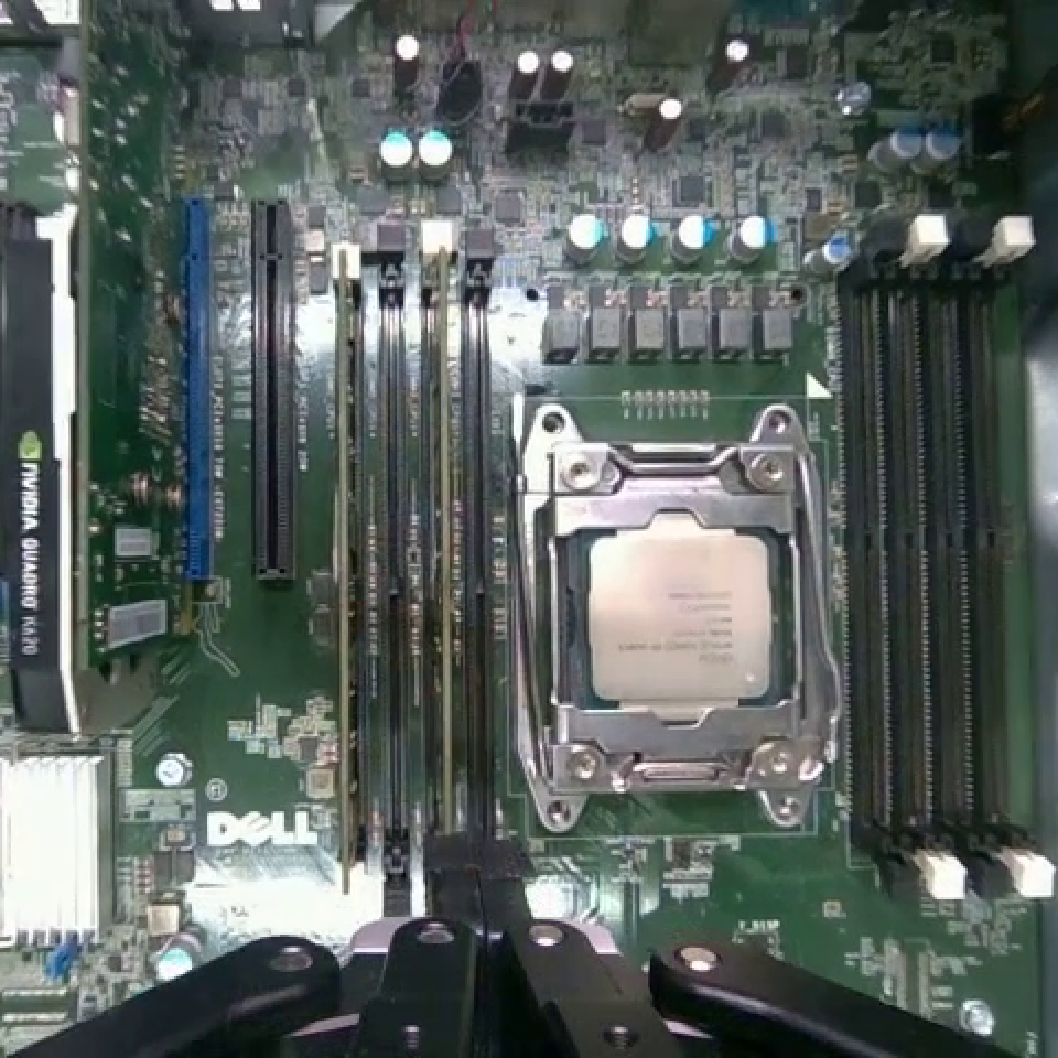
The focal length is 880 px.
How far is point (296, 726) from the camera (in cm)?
21.1
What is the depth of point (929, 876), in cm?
19.6
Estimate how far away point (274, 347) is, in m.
0.210
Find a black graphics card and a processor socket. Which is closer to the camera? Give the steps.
Black graphics card: pixel (36, 488), depth ~ 14.2 cm
Processor socket: pixel (675, 620), depth ~ 20.6 cm
Depths: 14.2 < 20.6
Closer to the camera: black graphics card
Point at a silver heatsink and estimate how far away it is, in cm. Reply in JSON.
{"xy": [1, 847], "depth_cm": 19.9}
